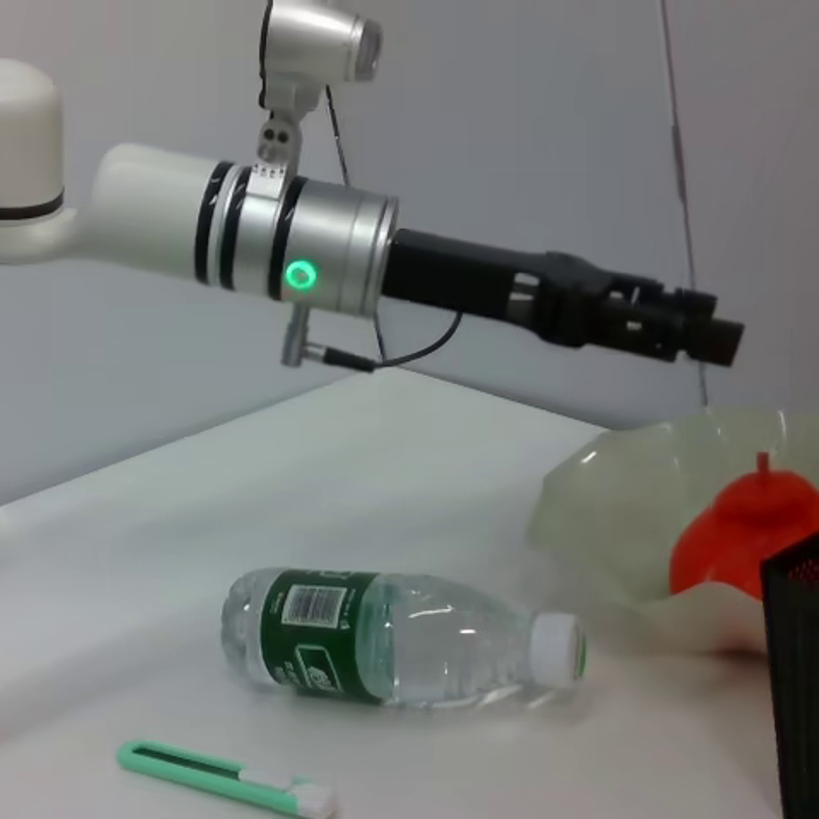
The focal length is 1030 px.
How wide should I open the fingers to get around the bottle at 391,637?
6.1 cm

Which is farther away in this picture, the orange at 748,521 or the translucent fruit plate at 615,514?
the translucent fruit plate

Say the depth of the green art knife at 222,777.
47.3 cm

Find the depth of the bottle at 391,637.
48.5 cm

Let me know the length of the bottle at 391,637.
18.3 cm

